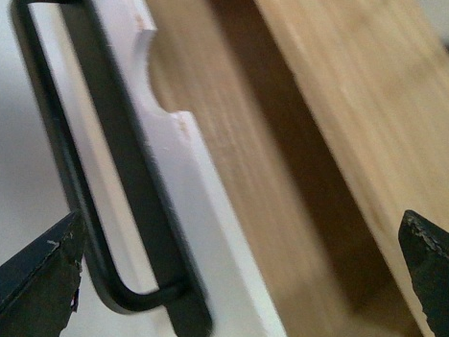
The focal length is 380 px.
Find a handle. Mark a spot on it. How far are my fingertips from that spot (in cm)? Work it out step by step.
Where the fingertips would meet: at (234, 221), depth ~ 10.0 cm
Handle: at (179, 294), depth ~ 15.2 cm
Ahead = object depth - fingertip depth = 15.2 - 10.0 = 5.2 cm
Right of the fingertips ~ -1.8 cm
Down from the fingertips ~ 4.1 cm
Total distance = sqrt(ahead**2 + right**2 + down**2) = sqrt(5.2**2 + (-1.8)**2 + 4.1**2) = 6.9 cm
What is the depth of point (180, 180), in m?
0.15
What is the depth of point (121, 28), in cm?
17.0
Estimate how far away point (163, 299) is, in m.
0.15
